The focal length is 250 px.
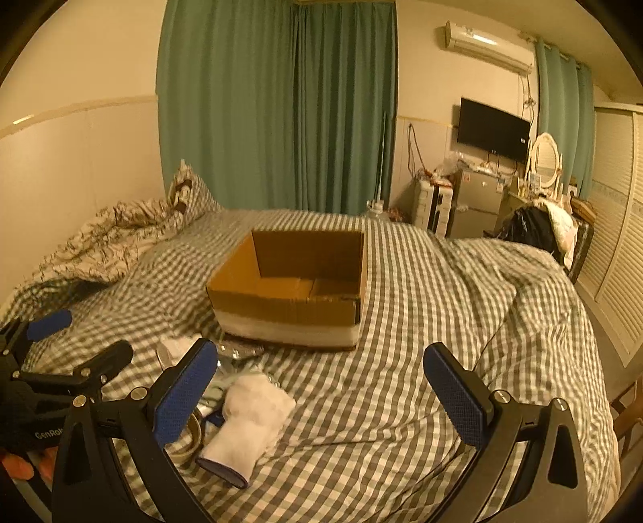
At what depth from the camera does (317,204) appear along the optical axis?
2.493 metres

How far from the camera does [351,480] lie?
0.183 meters

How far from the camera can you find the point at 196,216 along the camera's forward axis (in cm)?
79.4

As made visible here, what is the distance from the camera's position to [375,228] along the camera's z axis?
69.5 centimetres

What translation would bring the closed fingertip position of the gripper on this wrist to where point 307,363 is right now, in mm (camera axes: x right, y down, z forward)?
(-20, 99, 211)

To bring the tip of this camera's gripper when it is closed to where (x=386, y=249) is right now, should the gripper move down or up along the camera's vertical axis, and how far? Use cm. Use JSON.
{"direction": "up", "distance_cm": 8.8}

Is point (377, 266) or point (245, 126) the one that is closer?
point (377, 266)

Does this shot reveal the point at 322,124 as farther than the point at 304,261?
Yes

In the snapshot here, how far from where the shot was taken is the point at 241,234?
695mm

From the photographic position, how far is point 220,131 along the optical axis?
1.127 metres

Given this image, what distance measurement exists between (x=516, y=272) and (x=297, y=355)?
53.6 cm

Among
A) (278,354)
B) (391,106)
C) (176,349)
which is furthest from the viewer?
(391,106)

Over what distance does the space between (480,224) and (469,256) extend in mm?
1475

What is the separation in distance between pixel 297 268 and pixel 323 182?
6.690 feet

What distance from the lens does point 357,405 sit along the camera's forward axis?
0.276 m

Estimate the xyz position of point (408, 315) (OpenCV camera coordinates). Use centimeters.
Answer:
(15.6, 8.2, 42.0)

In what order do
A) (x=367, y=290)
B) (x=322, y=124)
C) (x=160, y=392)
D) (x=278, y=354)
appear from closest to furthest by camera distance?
(x=160, y=392) < (x=278, y=354) < (x=367, y=290) < (x=322, y=124)

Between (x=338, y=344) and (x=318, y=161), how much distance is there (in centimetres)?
224.4

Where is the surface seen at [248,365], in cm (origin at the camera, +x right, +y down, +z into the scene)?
(-11.1, 14.7, 34.9)

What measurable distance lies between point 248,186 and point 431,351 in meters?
1.646

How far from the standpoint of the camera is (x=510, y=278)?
1.511 ft

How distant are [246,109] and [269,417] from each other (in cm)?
164.7

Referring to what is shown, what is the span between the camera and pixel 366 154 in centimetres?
214.4

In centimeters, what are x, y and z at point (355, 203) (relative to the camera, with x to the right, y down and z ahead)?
(34.1, -65.4, 238.7)

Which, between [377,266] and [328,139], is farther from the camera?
[328,139]

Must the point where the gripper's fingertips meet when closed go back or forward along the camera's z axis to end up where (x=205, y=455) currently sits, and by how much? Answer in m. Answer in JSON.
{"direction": "forward", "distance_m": 0.034}

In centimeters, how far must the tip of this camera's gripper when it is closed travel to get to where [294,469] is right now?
17.9
